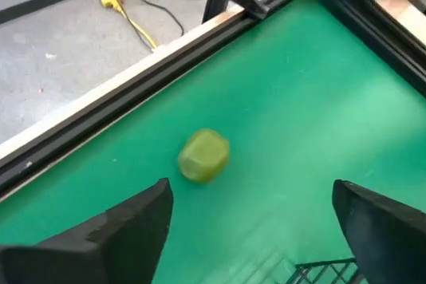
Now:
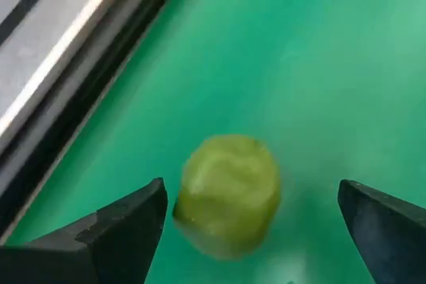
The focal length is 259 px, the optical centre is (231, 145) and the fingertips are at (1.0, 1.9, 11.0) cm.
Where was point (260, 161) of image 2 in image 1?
[220, 145]
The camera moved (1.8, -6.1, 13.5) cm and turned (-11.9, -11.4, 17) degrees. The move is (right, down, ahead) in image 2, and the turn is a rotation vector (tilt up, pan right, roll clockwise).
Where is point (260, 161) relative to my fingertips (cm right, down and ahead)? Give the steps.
In image 1: (220, 145)
Lens distortion: small
Without the rotation = (220, 145) rotated by (11.9, 11.4, -17) degrees = (264, 86)
Parallax in y = 86 − 161 = -75 px
Pixels from centre = 86 − 145 = -59 px
Depth = (focal length × move down − pixels from centre × move ahead) ÷ parallax = (259 × (-6.1) − (-59) × 13.5) ÷ (-75) = (-1579.9 − (-796.5)) ÷ (-75) = -783.4 ÷ (-75) = 10.4 cm
Right of the camera = (x − centre x) × depth ÷ focal length = (260 − 231) × 10.4 ÷ 259 = 1.2 cm
Down from the camera = (y − centre y) × depth ÷ focal length = (161 − 145) × 10.4 ÷ 259 = 0.6 cm
From the fingertips = (right, down, depth) − fingertips = (1.2, 0.6, 10.4) − (1.0, 1.9, 11.0) = (0.2, -1.3, -0.6) cm
Would closing now pinch that exact spot? maybe
